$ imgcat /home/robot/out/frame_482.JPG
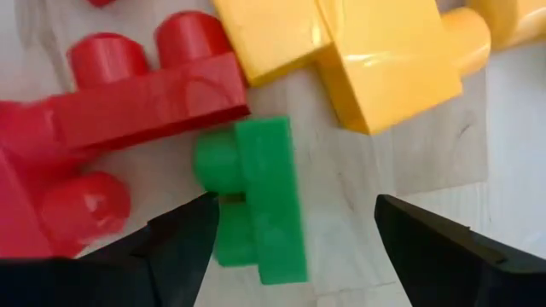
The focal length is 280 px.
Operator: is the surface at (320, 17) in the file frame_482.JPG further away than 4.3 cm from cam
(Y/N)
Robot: Y.
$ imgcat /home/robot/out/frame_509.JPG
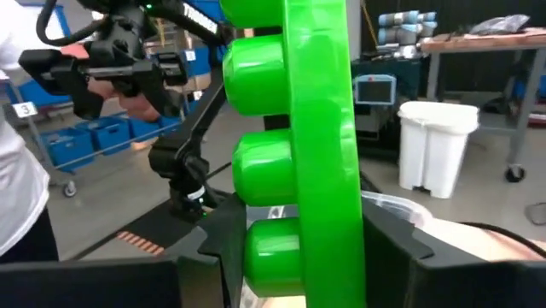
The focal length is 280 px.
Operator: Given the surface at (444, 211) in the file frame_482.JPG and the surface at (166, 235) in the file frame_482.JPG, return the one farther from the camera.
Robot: The surface at (444, 211) in the file frame_482.JPG.
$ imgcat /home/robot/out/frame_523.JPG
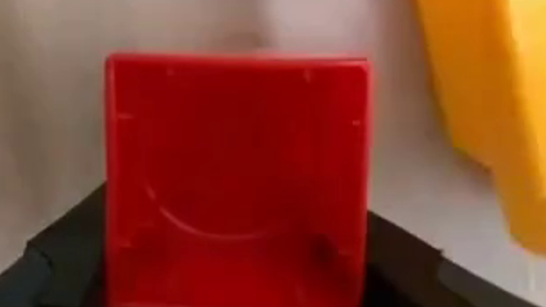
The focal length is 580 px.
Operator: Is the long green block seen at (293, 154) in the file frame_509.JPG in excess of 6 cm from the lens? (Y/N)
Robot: Y.
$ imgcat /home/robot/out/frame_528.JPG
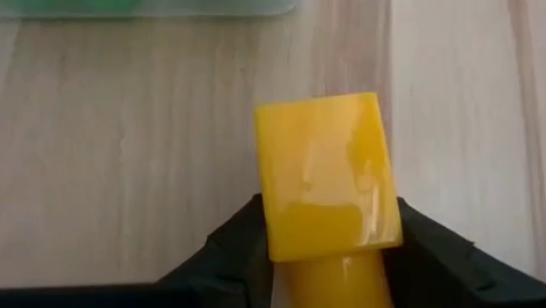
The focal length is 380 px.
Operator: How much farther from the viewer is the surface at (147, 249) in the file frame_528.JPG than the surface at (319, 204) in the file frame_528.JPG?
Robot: 4.2 cm.
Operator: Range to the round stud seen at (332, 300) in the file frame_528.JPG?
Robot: 8.2 cm.
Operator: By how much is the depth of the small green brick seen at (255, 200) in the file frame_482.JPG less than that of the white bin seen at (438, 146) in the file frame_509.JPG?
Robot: 169.6 cm.
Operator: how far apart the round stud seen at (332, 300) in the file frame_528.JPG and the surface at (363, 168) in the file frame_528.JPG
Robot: 3.0 cm.
